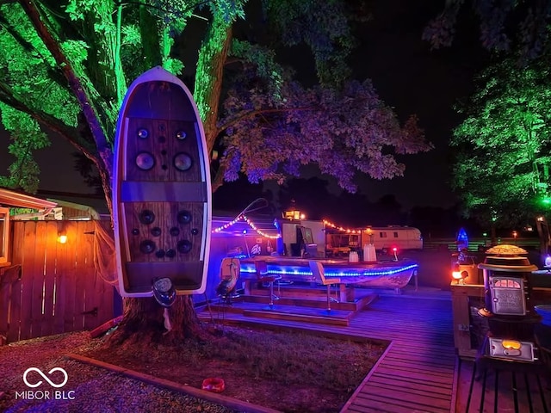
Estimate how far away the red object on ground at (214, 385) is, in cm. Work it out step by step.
Edges: (201, 385), (225, 385)
Real size ~ 25.0 cm
Size in the image = 225 - 201 = 24 px
Focal length ~ 350 px
Depth = focal length * real size / size in the image = 350 * 25.0 / 24 = 364.6 cm
